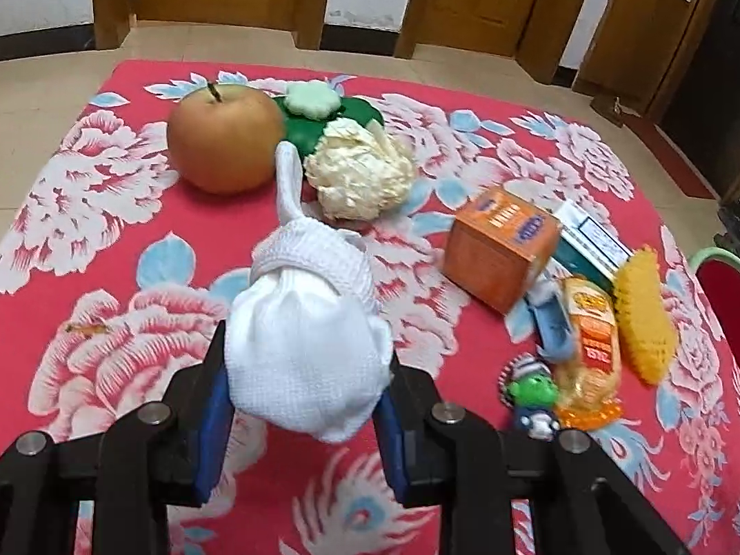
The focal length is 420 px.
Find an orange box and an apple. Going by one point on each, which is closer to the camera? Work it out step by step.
Orange box: at (502, 239), depth ≈ 19.8 cm
Apple: at (226, 130), depth ≈ 22.2 cm
Comparison: 19.8 < 22.2
Closer to the camera: orange box
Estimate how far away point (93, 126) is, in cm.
29.6
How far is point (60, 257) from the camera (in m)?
0.21
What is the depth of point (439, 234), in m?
0.26
